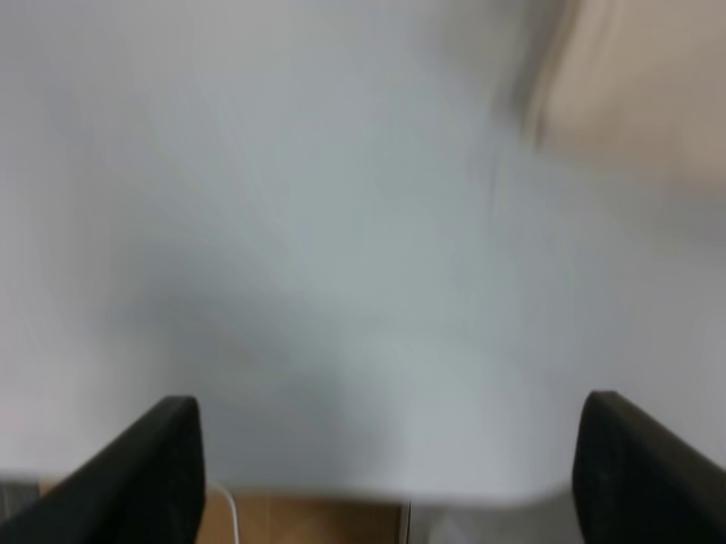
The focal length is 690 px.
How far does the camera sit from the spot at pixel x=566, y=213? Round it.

31 centimetres

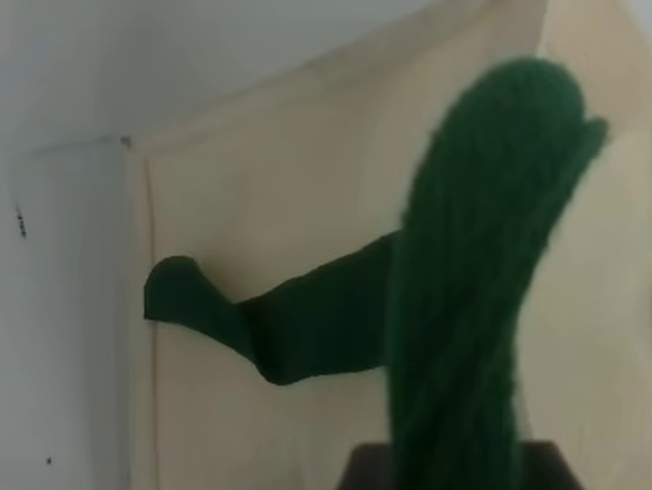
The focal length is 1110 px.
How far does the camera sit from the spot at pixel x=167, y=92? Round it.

53 centimetres

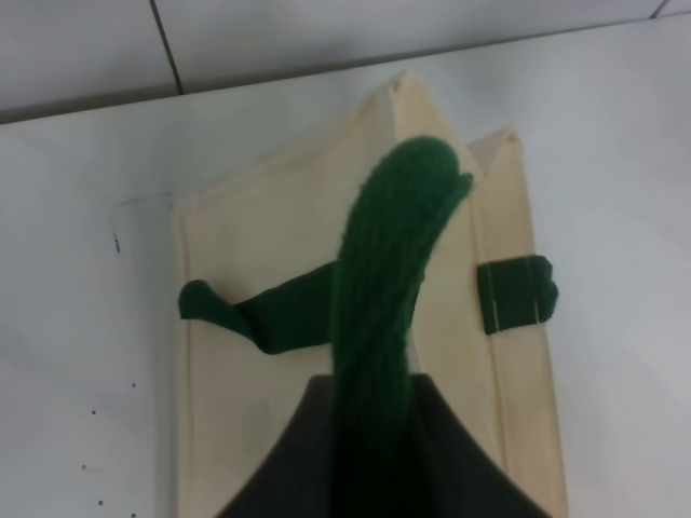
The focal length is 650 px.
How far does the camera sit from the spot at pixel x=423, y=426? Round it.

9 centimetres

